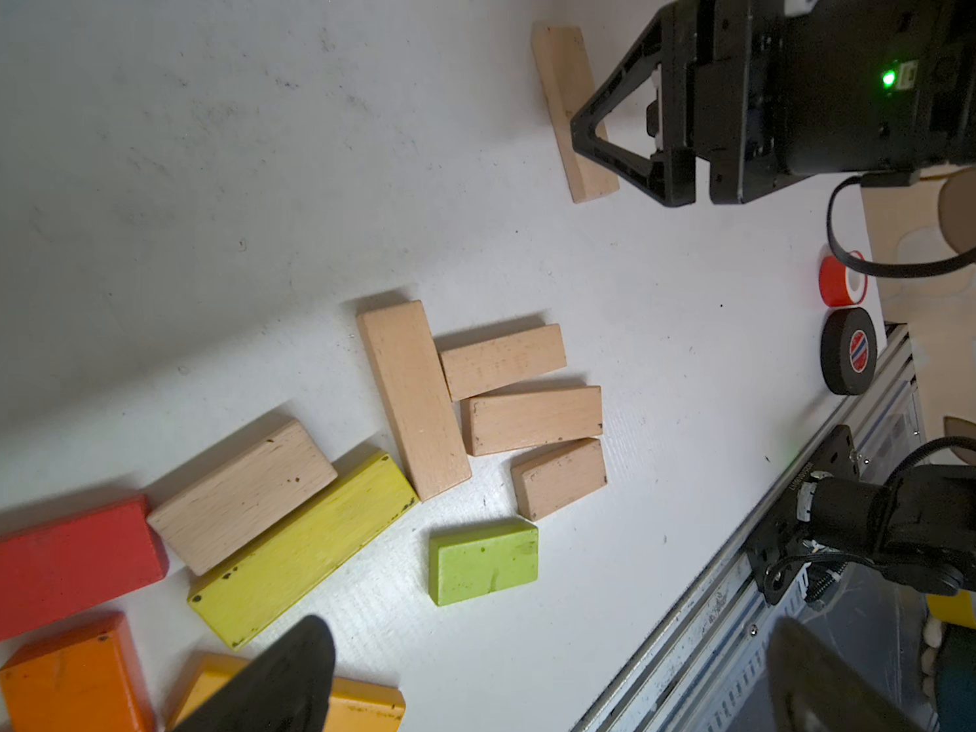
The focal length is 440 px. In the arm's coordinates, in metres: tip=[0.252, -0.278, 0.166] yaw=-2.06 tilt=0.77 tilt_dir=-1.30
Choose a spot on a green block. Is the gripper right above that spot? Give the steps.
Green block: pixel (485, 561)
Going straight down, the gripper lands at: (385, 515)
Error right in the image: about 0.052 m
Error up in the image: about -0.029 m
Image right, in the arm's axes = (cos(yaw), sin(yaw)) = (cos(-2.06), sin(-2.06)) = (-0.470, -0.883)
Image up, in the arm's axes = (-sin(yaw), cos(yaw)) = (0.883, -0.470)
Move = error right * image right + error up * image up = 0.052 * (-0.470, -0.883) + (-0.029) * (0.883, -0.470) = (-0.050, -0.032) m
New position = tip + move = (0.252, -0.278) + (-0.050, -0.032) = (0.202, -0.310) m
Length of the move = sqrt((-0.050)^2 + (-0.032)^2) = 0.059 m
Lined up (within 0.02 m)? 0.059 >= 0.02, so no
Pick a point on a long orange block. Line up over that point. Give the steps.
Long orange block: pixel (75, 689)
Going straight down, the gripper lands at: (385, 515)
Error right in the image: about -0.102 m
Error up in the image: about -0.042 m
Image right, in the arm's axes = (cos(yaw), sin(yaw)) = (cos(-2.06), sin(-2.06)) = (-0.470, -0.883)
Image up, in the arm's axes = (-sin(yaw), cos(yaw)) = (0.883, -0.470)
Move = error right * image right + error up * image up = -0.102 * (-0.470, -0.883) + (-0.042) * (0.883, -0.470) = (0.011, 0.110) m
New position = tip + move = (0.252, -0.278) + (0.011, 0.110) = (0.263, -0.168) m
Length of the move = sqrt(0.011^2 + 0.110^2) = 0.111 m
Already lined up (within 0.02 m)? 0.111 >= 0.02, so no
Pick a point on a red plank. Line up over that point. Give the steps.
Red plank: pixel (114, 561)
Going straight down, the gripper lands at: (385, 515)
Error right in the image: about -0.092 m
Error up in the image: about -0.002 m
Image right, in the arm's axes = (cos(yaw), sin(yaw)) = (cos(-2.06), sin(-2.06)) = (-0.470, -0.883)
Image up, in the arm's axes = (-sin(yaw), cos(yaw)) = (0.883, -0.470)
Move = error right * image right + error up * image up = -0.092 * (-0.470, -0.883) + (-0.002) * (0.883, -0.470) = (0.041, 0.082) m
New position = tip + move = (0.252, -0.278) + (0.041, 0.082) = (0.293, -0.196) m
Length of the move = sqrt(0.041^2 + 0.082^2) = 0.092 m
Already lined up (within 0.02 m)? 0.092 >= 0.02, so no
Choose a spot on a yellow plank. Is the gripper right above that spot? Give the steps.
Yellow plank: pixel (244, 594)
Going straight down, the gripper lands at: (385, 515)
Error right in the image: about -0.054 m
Error up in the image: about -0.022 m
Image right, in the arm's axes = (cos(yaw), sin(yaw)) = (cos(-2.06), sin(-2.06)) = (-0.470, -0.883)
Image up, in the arm's axes = (-sin(yaw), cos(yaw)) = (0.883, -0.470)
Move = error right * image right + error up * image up = -0.054 * (-0.470, -0.883) + (-0.022) * (0.883, -0.470) = (0.006, 0.058) m
New position = tip + move = (0.252, -0.278) + (0.006, 0.058) = (0.258, -0.220) m
Length of the move = sqrt(0.006^2 + 0.058^2) = 0.058 m
Lined up (within 0.02 m)? 0.058 >= 0.02, so no
